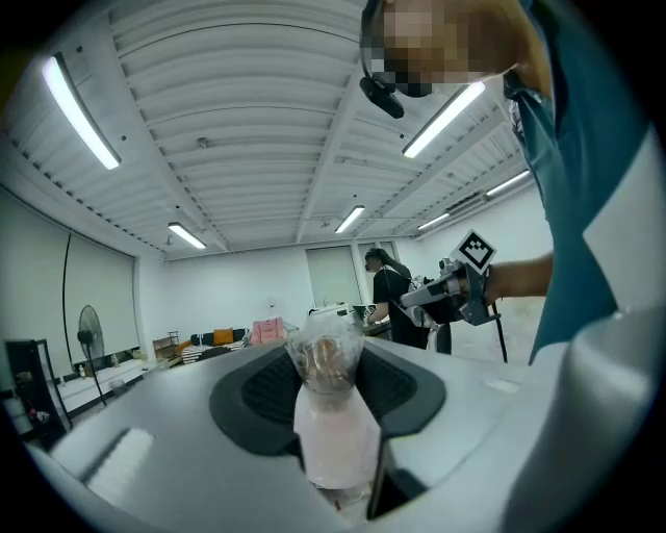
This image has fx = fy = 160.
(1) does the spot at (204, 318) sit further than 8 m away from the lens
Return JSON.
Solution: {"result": false}
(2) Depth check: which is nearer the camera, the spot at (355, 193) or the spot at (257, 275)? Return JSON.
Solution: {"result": "spot at (355, 193)"}
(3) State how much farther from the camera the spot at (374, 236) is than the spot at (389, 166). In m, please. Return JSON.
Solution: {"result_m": 3.74}
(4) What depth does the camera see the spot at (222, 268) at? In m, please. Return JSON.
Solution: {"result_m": 3.84}
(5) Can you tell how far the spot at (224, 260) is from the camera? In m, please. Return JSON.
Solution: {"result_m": 3.90}
